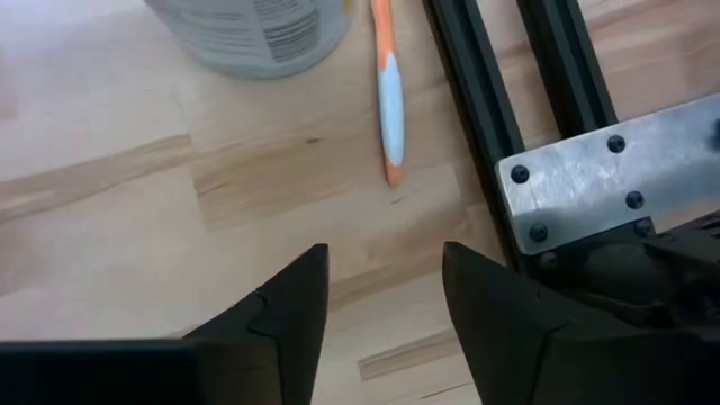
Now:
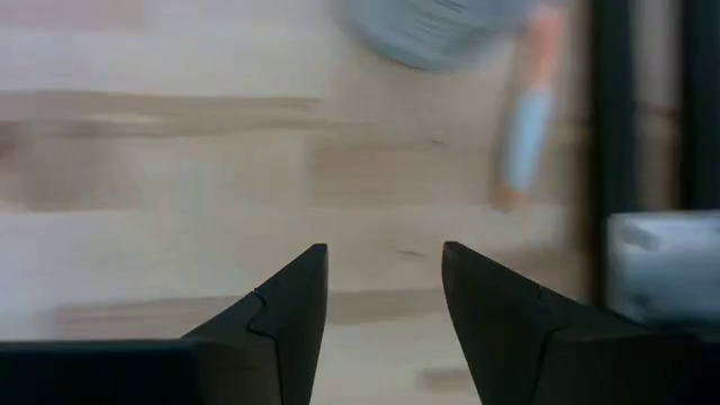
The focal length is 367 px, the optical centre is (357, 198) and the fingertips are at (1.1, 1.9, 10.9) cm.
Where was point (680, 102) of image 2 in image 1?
[526, 33]
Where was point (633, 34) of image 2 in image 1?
out of view
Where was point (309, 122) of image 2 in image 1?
[185, 156]
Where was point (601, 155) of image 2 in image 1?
[467, 107]
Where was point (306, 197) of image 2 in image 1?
[205, 224]
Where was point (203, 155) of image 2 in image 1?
[98, 213]
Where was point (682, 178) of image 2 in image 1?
[554, 107]
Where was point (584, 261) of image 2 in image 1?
[485, 210]
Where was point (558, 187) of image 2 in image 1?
[439, 148]
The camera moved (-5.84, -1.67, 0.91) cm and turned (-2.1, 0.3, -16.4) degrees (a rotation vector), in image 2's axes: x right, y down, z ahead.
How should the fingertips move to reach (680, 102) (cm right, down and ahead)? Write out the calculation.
Same point in image 1: (526, 33)
Lens distortion: small
With the camera's turn undone = (526, 33) rotated by (2.1, -0.3, 16.4) degrees = (568, 72)
Parallax in x = 568 − 680 = -112 px
Pixels from centre = 568 − 357 = 211 px
Depth = (focal length × move right − pixels from centre × move ahead) / parallax = (367 × (-5.84) − 211 × 0.91) / (-112) = (-2143.28 − 192.01) / (-112) = -2335.29 / (-112) = 20.9 cm
Right of the camera ≈ 18.6 cm
Down from the camera ≈ -5.5 cm
From the fingertips = (right, down, depth) − fingertips = (18.6, -5.5, 20.9) − (1.1, 1.9, 10.9) = (17.5, -7.4, 10.0) cm
Would closing now pinch that exact spot? no
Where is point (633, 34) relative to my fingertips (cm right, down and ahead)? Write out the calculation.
Same point in image 1: out of view, so can't triangulate
Estimated depth ≈ 19.0 cm
Right of the camera ≈ 14.5 cm
Down from the camera ≈ -8.6 cm
From the fingertips = (right, down, depth) − fingertips = (14.5, -8.6, 19.0) − (1.1, 1.9, 10.9) = (13.4, -10.5, 8.1) cm
Would closing now pinch that exact spot? no
